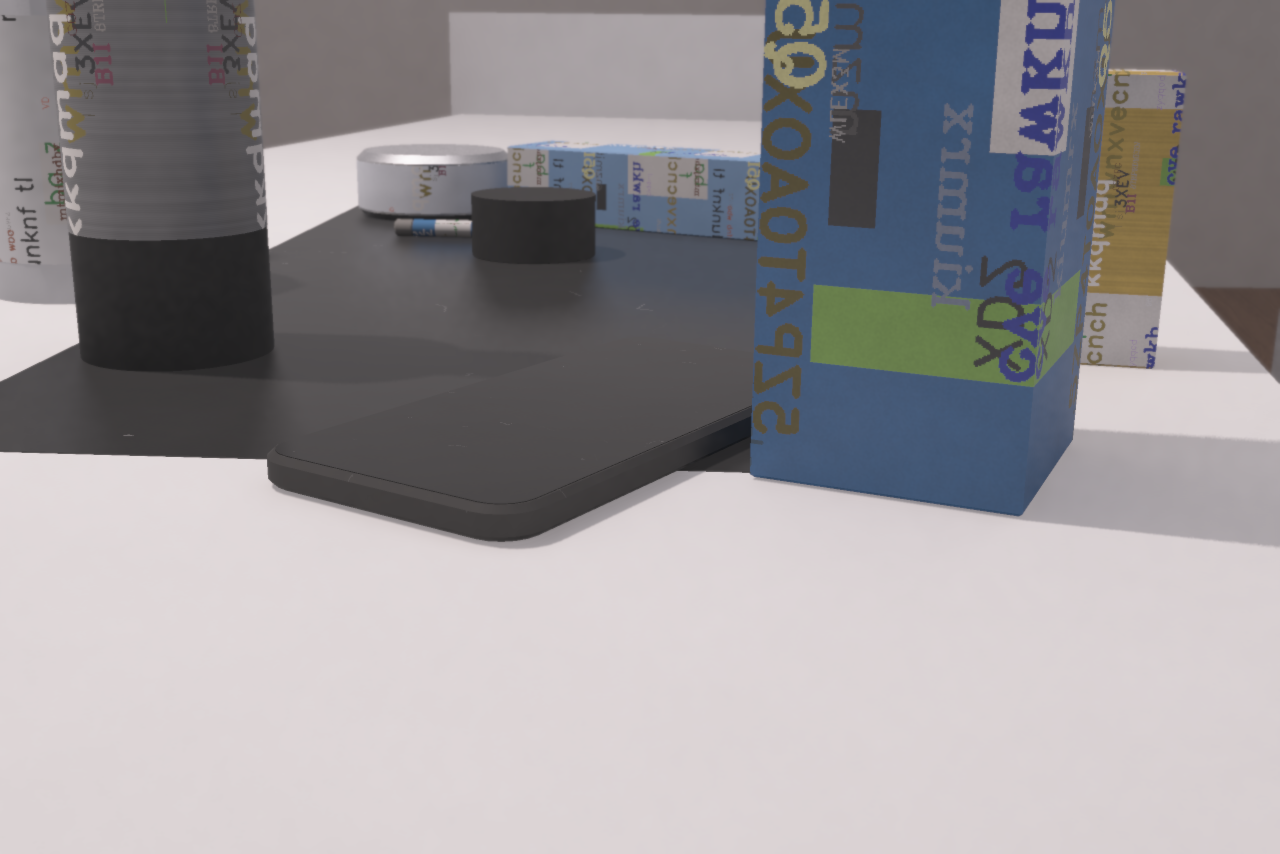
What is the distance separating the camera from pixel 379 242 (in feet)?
2.279

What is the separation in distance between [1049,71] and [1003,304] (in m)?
0.049

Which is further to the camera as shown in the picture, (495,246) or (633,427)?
(495,246)

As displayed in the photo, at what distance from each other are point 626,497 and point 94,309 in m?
0.203

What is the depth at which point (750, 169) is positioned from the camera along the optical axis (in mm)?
703

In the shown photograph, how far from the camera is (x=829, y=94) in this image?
1.018ft

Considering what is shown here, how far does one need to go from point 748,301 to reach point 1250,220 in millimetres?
3951

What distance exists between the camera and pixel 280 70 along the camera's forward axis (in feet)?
13.013

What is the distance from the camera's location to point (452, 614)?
0.857 feet

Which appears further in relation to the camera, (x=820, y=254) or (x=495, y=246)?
(x=495, y=246)

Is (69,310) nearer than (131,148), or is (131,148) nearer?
(131,148)

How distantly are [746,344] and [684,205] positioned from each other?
25.7cm

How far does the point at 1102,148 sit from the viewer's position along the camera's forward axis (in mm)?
441

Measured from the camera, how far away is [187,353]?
17.19 inches

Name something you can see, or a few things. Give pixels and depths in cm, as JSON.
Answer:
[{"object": "cap", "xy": [533, 225], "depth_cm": 63.3}]

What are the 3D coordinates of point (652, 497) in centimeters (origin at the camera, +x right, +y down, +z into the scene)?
(0.3, 1.6, 32.7)

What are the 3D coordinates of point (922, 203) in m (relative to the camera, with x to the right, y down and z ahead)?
(0.061, -0.048, 0.307)

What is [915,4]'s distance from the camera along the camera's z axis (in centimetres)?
29.8
